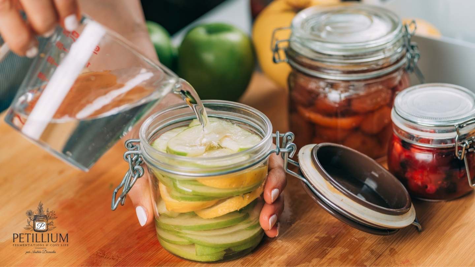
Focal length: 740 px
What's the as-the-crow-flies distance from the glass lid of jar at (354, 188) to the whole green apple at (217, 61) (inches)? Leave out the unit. 8.6
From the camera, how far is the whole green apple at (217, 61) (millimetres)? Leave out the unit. 735
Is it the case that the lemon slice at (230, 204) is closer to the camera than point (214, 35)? Yes.
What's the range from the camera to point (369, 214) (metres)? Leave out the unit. 0.530
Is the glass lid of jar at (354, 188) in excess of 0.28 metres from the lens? Yes.
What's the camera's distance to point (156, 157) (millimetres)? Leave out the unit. 529
